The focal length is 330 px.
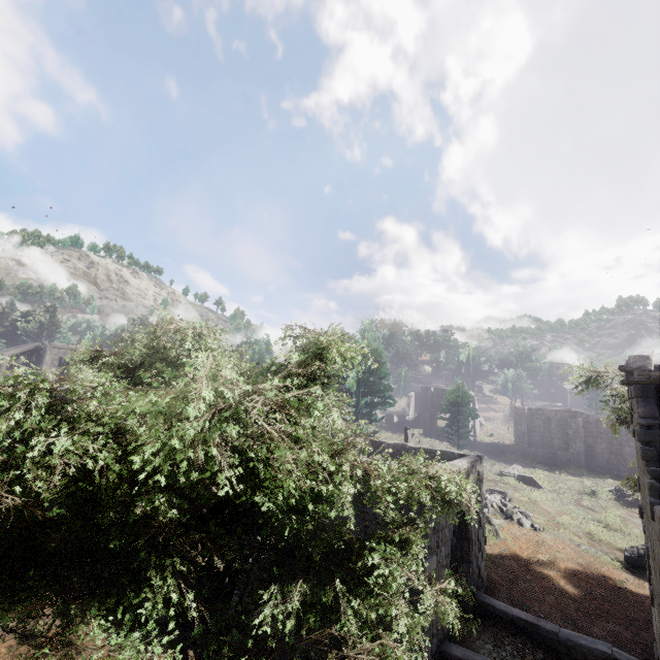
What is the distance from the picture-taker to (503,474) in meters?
28.6

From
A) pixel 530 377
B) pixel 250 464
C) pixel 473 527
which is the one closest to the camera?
pixel 250 464

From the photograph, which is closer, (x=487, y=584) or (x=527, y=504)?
(x=487, y=584)

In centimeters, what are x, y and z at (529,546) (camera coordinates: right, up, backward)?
(1011, -1095, -1672)

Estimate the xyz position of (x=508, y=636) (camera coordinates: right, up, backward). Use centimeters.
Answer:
(555, -952, -1024)

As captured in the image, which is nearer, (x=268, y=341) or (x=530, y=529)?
(x=530, y=529)

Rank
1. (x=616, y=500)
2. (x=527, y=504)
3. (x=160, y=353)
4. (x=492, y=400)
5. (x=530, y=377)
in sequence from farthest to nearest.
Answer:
1. (x=492, y=400)
2. (x=530, y=377)
3. (x=616, y=500)
4. (x=527, y=504)
5. (x=160, y=353)

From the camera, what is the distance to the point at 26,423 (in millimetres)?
4105

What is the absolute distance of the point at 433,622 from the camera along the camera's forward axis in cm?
888

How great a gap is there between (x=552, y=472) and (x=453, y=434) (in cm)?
1154

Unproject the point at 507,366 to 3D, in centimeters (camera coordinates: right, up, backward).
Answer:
(4131, -850, -7662)

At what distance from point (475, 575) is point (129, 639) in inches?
487

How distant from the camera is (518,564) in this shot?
14953 mm

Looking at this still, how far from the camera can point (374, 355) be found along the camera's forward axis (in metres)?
27.6

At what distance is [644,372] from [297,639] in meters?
8.81

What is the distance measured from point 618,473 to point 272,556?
40.5 metres

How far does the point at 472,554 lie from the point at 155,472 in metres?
11.2

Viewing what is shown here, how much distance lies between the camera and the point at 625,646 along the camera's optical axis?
1105cm

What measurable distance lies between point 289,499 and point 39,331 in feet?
253

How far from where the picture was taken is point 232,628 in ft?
15.4

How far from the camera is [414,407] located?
5325 cm

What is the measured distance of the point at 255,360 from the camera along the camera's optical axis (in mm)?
38875

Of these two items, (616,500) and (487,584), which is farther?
(616,500)
